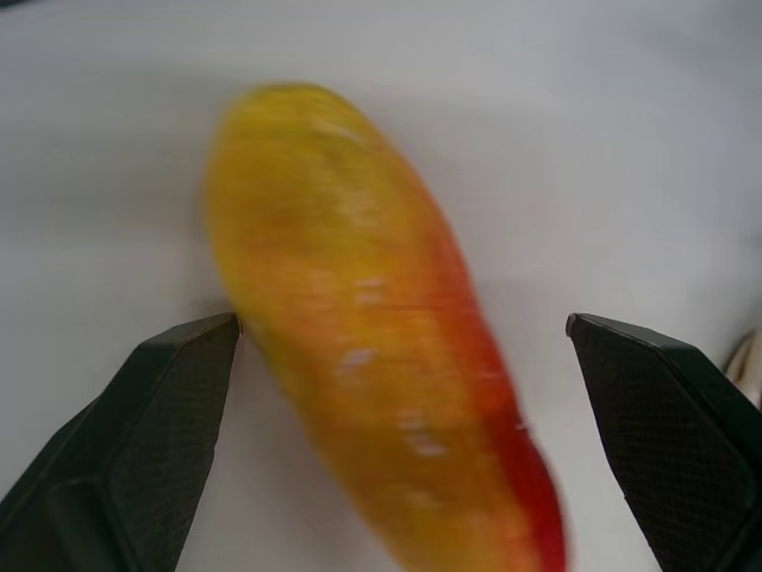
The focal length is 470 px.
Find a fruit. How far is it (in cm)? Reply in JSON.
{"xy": [370, 359], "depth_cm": 8.1}
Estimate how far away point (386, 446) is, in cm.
8.2
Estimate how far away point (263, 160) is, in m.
0.087
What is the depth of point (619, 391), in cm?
8.3
